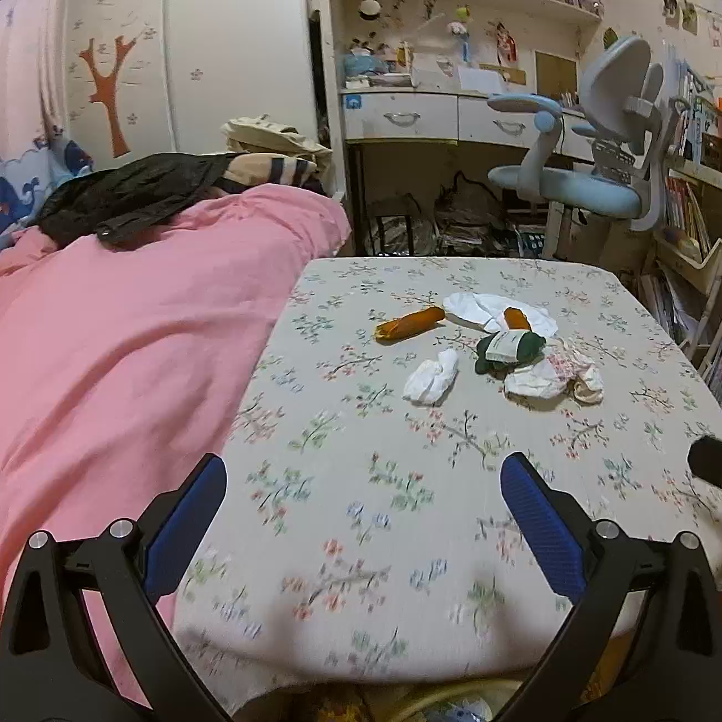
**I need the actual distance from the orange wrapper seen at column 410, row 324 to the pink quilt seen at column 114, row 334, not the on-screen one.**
28.6 centimeters.

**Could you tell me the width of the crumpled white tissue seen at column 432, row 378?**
3.3 centimeters.

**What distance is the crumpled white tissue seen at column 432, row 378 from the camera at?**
27.0 centimeters.

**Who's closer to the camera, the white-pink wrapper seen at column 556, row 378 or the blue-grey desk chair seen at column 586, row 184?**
The white-pink wrapper.

